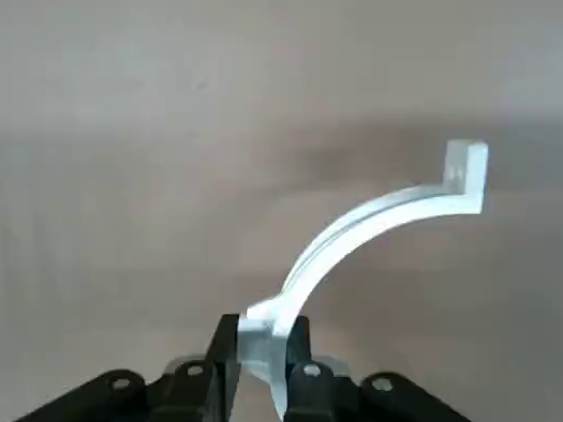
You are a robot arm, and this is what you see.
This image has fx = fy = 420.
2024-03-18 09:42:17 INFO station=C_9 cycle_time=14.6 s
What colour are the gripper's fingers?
Black

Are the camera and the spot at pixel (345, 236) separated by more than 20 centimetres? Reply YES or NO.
NO

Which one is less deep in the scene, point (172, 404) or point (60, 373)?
Point (172, 404)

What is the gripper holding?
A curved metal part

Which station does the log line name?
The log line names station C_9.

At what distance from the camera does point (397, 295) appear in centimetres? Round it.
22 centimetres

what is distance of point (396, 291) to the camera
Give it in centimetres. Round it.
22 centimetres

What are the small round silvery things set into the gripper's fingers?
Screws or bolts

